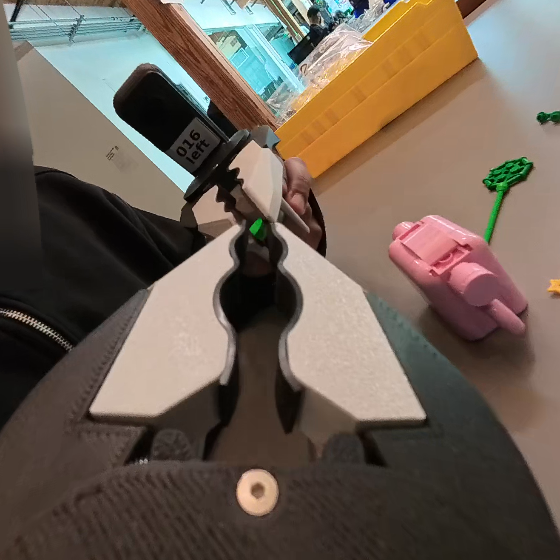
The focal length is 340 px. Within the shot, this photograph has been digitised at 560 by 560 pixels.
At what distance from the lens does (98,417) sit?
0.064 meters

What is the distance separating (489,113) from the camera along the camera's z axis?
12.54 inches

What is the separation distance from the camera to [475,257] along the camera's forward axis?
15.6cm

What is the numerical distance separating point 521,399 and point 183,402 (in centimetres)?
14.4

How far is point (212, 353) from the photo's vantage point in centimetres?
7.7

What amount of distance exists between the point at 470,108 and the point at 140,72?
31.9 centimetres

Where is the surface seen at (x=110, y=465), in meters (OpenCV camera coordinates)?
(-0.028, 0.030, 0.057)

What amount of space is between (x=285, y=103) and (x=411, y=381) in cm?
65.2

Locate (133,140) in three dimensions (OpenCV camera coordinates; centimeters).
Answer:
(-163.8, -155.6, 362.1)

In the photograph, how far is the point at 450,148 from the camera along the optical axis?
0.324m

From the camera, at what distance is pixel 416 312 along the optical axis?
0.719 ft

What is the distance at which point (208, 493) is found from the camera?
0.051 metres

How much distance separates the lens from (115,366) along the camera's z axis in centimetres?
7.3

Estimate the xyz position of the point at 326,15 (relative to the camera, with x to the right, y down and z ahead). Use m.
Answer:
(0.597, -3.421, 4.232)

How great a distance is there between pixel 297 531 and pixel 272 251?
0.090 m

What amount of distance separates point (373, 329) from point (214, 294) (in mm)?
42

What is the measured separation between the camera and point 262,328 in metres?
0.343
